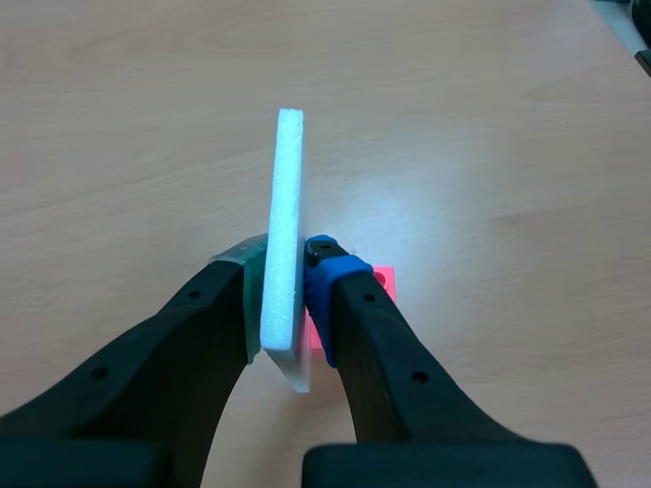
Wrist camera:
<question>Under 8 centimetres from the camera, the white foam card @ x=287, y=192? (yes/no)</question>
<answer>no</answer>
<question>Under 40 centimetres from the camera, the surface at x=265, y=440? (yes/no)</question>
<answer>yes</answer>
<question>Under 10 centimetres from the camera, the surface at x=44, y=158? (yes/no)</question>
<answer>no</answer>
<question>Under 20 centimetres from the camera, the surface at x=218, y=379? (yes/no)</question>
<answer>yes</answer>
